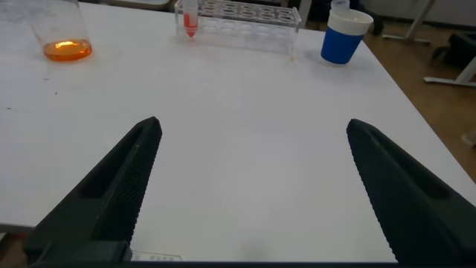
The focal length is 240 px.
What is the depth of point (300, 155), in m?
0.310
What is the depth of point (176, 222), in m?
0.232
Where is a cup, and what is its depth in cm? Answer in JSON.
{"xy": [349, 23], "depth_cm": 42.0}
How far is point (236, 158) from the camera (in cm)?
29.6
